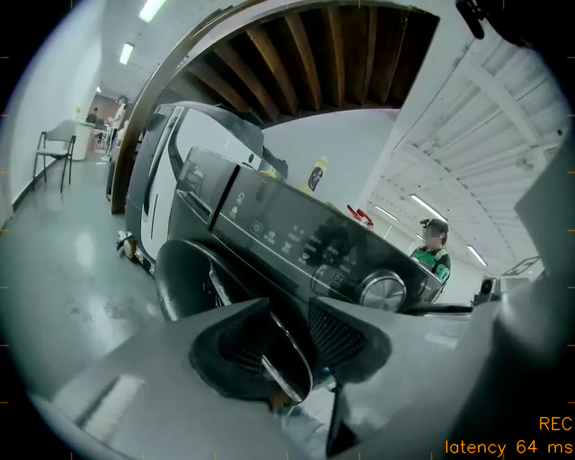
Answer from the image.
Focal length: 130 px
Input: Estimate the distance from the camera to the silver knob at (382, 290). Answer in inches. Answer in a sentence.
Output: The camera is separated from the silver knob at (382, 290) by 5.5 inches.
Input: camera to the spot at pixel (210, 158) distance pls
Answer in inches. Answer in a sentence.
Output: Seen from the camera, the spot at pixel (210, 158) lies at a depth of 8.9 inches.
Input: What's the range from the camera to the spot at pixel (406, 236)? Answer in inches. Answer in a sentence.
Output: The distance from the camera to the spot at pixel (406, 236) comes out to 140.2 inches.
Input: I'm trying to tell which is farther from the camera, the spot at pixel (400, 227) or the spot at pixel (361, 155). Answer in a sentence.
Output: Of the spot at pixel (400, 227) and the spot at pixel (361, 155), the one with the larger depth is the spot at pixel (400, 227).
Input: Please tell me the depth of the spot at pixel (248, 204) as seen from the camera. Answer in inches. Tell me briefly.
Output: The spot at pixel (248, 204) sits 7.9 inches from the camera.
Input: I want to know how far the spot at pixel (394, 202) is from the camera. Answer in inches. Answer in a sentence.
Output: The distance from the camera to the spot at pixel (394, 202) comes out to 122.6 inches.
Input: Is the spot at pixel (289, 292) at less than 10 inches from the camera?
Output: Yes.
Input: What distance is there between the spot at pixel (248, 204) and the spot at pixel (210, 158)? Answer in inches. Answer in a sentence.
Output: The real-world distance between the spot at pixel (248, 204) and the spot at pixel (210, 158) is approximately 5.6 inches.
